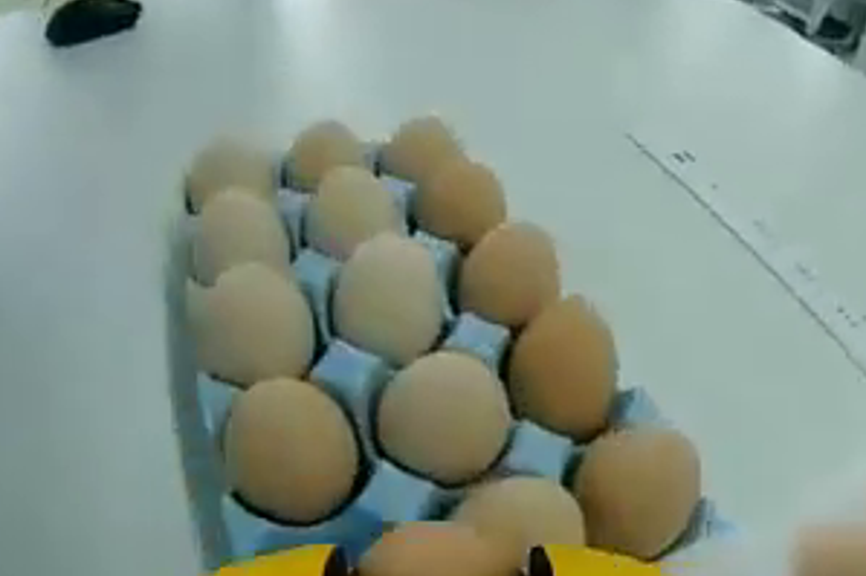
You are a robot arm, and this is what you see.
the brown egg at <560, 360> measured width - 4 cm.
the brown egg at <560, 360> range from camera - 20 cm.
